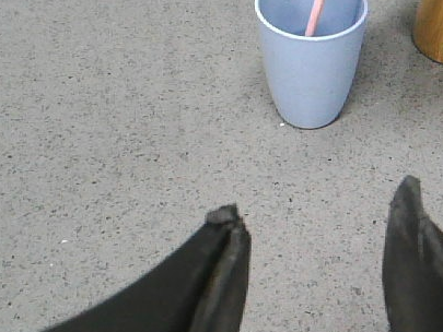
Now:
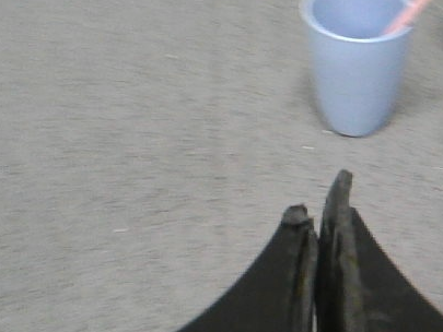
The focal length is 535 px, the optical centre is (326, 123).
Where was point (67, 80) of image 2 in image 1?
[10, 76]
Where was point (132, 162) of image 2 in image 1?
[80, 163]
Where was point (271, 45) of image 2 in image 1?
[225, 31]
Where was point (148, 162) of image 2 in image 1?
[96, 163]
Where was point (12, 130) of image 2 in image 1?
out of view
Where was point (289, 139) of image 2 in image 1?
[242, 133]
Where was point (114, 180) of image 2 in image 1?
[61, 184]
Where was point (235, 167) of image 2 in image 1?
[187, 165]
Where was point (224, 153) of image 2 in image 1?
[176, 150]
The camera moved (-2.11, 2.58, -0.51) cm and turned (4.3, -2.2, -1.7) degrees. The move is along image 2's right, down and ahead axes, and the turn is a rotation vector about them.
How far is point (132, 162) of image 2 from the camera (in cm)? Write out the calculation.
Match in image 1: (80, 163)
Lens distortion: small
Corrected for the turn = (80, 163) rotated by (-4.3, 2.2, 1.7) degrees = (101, 196)
Parallax in y = 196 - 162 = 34 px
Pixels from centre = 196 - 123 = 73 px
Depth = (focal length * move down - pixels from centre * move ahead) / parallax = (535 * 2.58 - 73 * (-0.51)) / 34 = (1380.3 - (-37.23)) / 34 = 1417.53 / 34 = 41.7 cm
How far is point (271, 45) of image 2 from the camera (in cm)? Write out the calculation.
Match in image 1: (225, 31)
Lens distortion: small
Corrected for the turn = (225, 31) rotated by (-4.3, 2.2, 1.7) degrees = (249, 70)
Parallax in y = 70 - 45 = 25 px
Pixels from centre = 70 - 123 = -53 px
Depth = (focal length * move down - pixels from centre * move ahead) / parallax = (535 * 2.58 - (-53) * (-0.51)) / 25 = (1380.3 - 27.03) / 25 = 1353.27 / 25 = 54.1 cm
